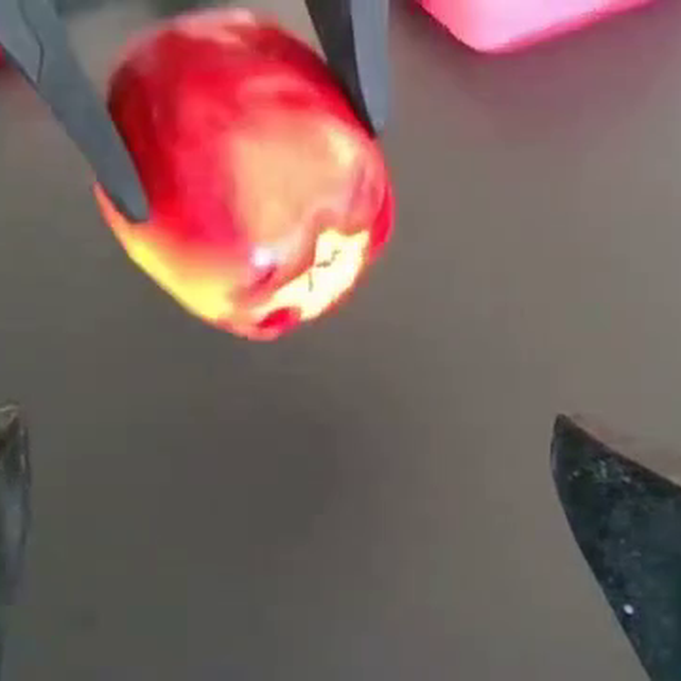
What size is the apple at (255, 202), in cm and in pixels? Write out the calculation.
Real span ~ 8.5 cm
Opposite edges: (145, 37), (327, 309)
Apparent span = sqrt((327 - 145)**2 + (309 - 37)**2) = 327 px
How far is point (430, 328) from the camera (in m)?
0.271
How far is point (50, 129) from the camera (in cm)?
42.5
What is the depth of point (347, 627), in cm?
20.7
